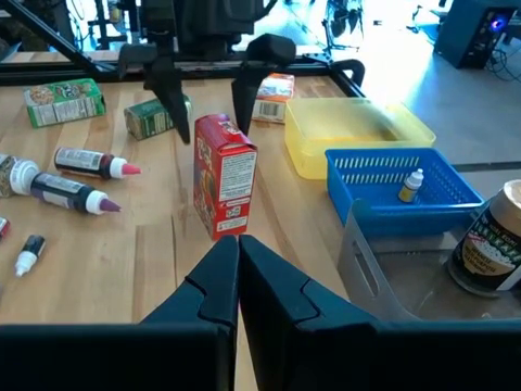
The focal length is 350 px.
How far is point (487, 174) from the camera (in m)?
1.903
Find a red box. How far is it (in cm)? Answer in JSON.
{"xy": [226, 150], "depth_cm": 33.6}
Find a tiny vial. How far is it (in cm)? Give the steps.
Position in the image: (33, 248)
Opposite edges: (18, 276), (39, 235)
Size in the image = sqrt((39 - 18)^2 + (276 - 235)^2) = 46 px
Real size: about 4.7 cm
Depth = focal length * real size / size in the image = 350 * 4.7 / 46 = 35.8 cm
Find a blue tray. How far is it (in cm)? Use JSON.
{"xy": [368, 172], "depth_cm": 47.4}
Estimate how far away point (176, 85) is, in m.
0.345
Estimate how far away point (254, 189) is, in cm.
48.3
